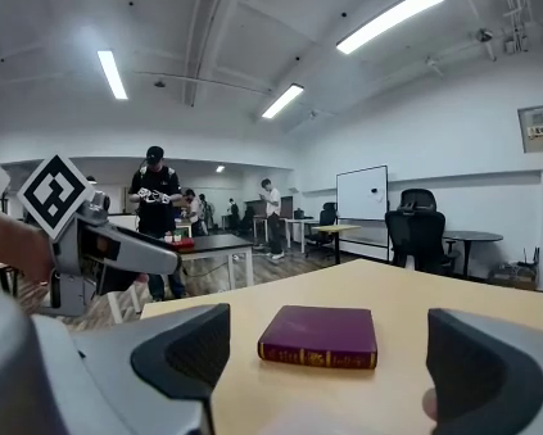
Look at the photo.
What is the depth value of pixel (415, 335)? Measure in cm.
Around 30.7 cm.
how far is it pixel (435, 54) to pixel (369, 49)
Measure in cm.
Around 91.3 cm.
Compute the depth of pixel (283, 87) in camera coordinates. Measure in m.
Around 3.220 m.
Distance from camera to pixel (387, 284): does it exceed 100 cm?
No.
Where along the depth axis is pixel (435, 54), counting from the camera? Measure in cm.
Around 140.9 cm.
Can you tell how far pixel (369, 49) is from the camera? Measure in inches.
Around 75.7 in.
